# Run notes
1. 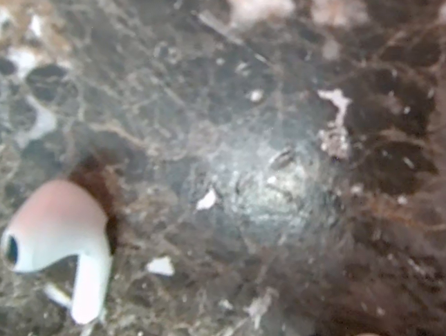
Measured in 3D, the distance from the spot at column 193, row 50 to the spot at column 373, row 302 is 2.3 in.
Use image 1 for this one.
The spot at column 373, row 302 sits 3.7 in from the camera.
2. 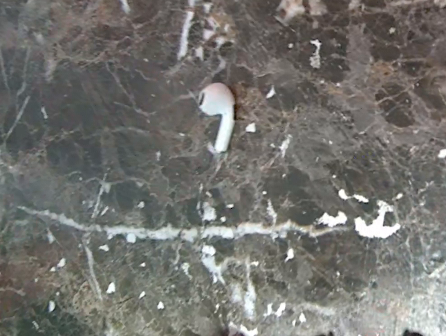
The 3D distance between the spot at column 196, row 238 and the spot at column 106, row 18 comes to 5.7 in.
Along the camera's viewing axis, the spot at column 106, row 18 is 12.5 in out.
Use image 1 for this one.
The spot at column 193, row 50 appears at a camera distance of 3.4 in.
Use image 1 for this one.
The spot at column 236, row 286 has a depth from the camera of 4.2 in.
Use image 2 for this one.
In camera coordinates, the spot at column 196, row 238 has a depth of 10.7 in.
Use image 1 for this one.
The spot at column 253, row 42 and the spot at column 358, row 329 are 2.3 in apart.
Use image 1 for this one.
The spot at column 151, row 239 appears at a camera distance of 4.3 in.
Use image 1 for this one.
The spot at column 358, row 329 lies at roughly 3.9 in from the camera.
